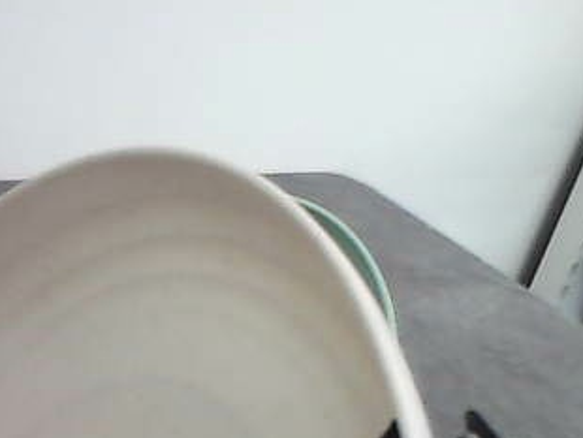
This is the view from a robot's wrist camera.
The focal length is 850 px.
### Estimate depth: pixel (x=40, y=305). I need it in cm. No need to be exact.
Estimated at 19 centimeters.

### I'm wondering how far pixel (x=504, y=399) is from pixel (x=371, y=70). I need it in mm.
The distance is about 488 millimeters.

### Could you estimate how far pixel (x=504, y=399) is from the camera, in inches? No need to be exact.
It's roughly 28 inches from the lens.

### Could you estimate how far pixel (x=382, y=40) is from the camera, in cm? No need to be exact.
Estimated at 104 centimeters.

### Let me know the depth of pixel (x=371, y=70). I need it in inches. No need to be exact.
Maybe 42 inches.

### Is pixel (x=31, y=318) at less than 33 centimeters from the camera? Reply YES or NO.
YES.

